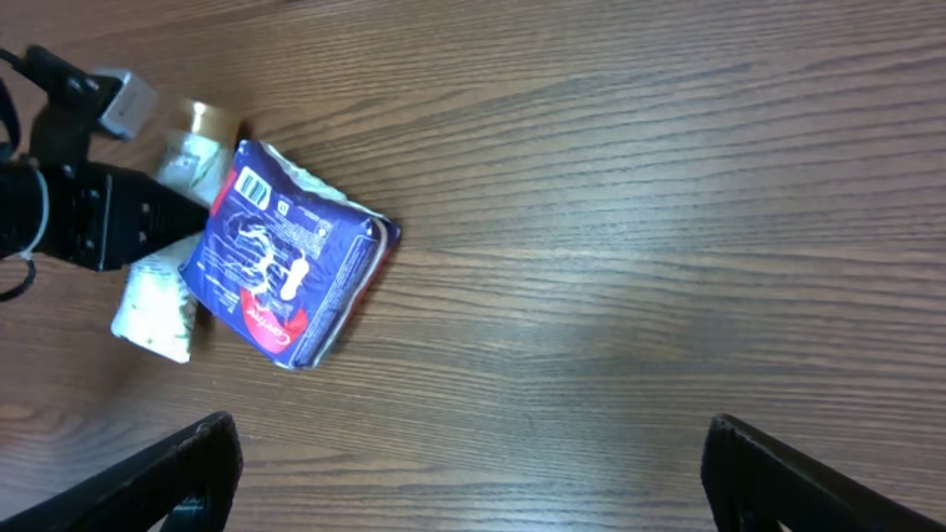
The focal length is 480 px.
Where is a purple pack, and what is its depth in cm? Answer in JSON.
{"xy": [284, 263], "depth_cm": 33.4}
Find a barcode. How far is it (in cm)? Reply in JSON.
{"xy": [254, 189], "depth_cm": 34.2}
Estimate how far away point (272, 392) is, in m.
0.41
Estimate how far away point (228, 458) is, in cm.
9.1
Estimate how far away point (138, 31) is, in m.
0.46
